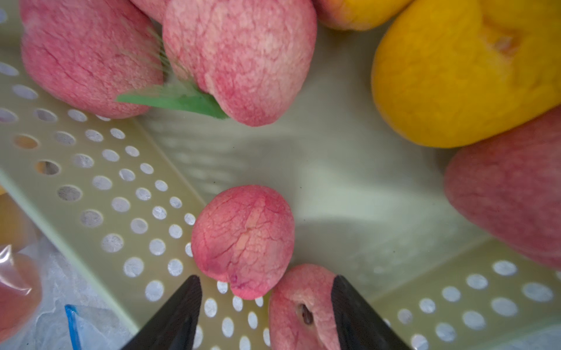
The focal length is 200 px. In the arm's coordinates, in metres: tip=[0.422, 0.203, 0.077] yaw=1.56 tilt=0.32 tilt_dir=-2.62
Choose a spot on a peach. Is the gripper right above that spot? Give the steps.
Peach: at (242, 239)
Going straight down, the gripper lands at: (272, 272)
Error right in the picture ≈ -0.016 m
Error up in the picture ≈ 0.017 m
Picture right, in the arm's axes = (cos(yaw), sin(yaw)) = (cos(1.56), sin(1.56)) = (0.011, 1.000)
Picture up, in the arm's axes = (-sin(yaw), cos(yaw)) = (-1.000, 0.011)
Move = error right * picture right + error up * picture up = -0.016 * (0.011, 1.000) + 0.017 * (-1.000, 0.011) = (-0.017, -0.016) m
Target = tip + move = (0.422, 0.203) + (-0.017, -0.016) = (0.405, 0.187) m
Distance to move = sqrt((-0.017)^2 + (-0.016)^2) = 0.023 m
Lined up (within 0.02 m)? 0.023 >= 0.02, so no
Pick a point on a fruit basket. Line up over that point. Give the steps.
Fruit basket: at (114, 185)
Going straight down, the gripper lands at: (272, 272)
Error right in the picture ≈ -0.094 m
Error up in the picture ≈ 0.039 m
Picture right, in the arm's axes = (cos(yaw), sin(yaw)) = (cos(1.56), sin(1.56)) = (0.011, 1.000)
Picture up, in the arm's axes = (-sin(yaw), cos(yaw)) = (-1.000, 0.011)
Move = error right * picture right + error up * picture up = -0.094 * (0.011, 1.000) + 0.039 * (-1.000, 0.011) = (-0.040, -0.094) m
Target = tip + move = (0.422, 0.203) + (-0.040, -0.094) = (0.382, 0.109) m
Distance to move = sqrt((-0.040)^2 + (-0.094)^2) = 0.102 m
Already lined up (within 0.02 m)? 0.102 >= 0.02, so no
